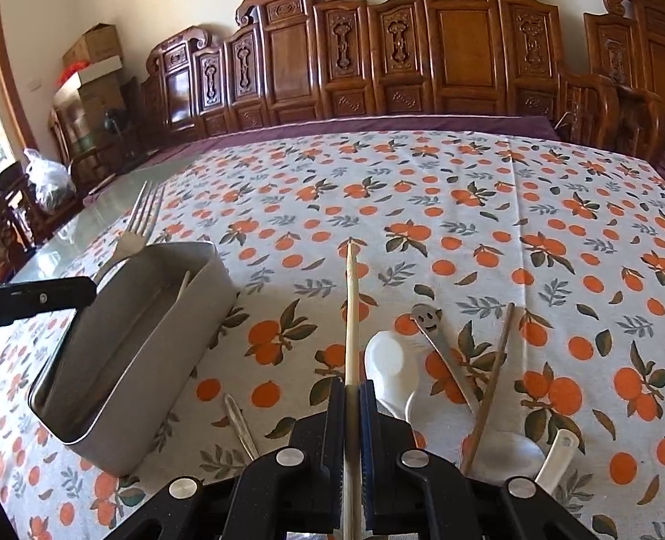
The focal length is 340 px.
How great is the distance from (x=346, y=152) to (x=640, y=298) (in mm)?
487

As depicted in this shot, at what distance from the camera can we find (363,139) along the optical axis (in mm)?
611

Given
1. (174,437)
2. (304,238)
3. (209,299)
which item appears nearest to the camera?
(174,437)

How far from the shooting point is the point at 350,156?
1.783 feet

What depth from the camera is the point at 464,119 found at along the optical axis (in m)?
1.00

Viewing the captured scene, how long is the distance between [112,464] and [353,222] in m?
0.32

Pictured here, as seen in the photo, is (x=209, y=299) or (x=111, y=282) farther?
(x=111, y=282)

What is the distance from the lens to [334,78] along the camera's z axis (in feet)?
3.98

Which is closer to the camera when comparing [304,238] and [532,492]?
[532,492]

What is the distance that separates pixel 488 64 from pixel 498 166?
83.5 centimetres

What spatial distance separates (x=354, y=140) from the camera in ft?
2.01

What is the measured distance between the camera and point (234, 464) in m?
0.18

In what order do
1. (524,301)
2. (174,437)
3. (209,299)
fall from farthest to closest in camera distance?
(209,299)
(524,301)
(174,437)

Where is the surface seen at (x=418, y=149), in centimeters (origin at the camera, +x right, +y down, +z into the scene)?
(13.7, -20.0, 52.3)

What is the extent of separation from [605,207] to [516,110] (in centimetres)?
87.4

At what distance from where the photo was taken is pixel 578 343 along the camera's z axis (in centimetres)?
19.3

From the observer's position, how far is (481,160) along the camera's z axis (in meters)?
0.46

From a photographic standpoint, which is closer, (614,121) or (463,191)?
(463,191)

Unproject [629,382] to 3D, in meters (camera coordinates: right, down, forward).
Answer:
(0.201, 0.070, 0.157)

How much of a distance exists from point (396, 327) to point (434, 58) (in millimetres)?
1169

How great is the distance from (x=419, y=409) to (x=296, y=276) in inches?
6.80

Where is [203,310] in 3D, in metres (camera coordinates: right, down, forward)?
(-0.105, 0.031, 0.261)

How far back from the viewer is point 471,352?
21.2 centimetres
